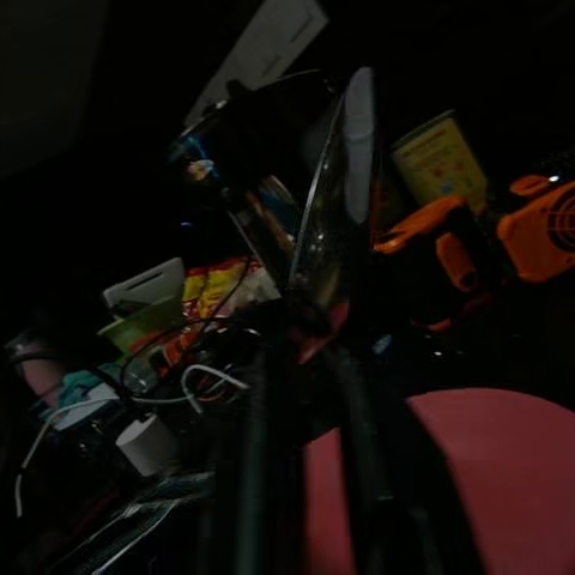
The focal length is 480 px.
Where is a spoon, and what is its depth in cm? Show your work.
Position in the image: (351, 156)
Opposite edges: (305, 208), (368, 223)
Span in pixels = √((368 − 305)² + (223 − 208)²) = 65 px
True span ≈ 1.6 cm
Depth = focal length × true span ÷ span in pixels = 480 × 1.6 ÷ 65 = 11.8 cm
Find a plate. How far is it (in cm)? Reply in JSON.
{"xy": [512, 479], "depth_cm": 19.6}
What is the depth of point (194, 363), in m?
0.625
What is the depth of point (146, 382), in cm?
67.4
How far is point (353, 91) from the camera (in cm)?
11.7
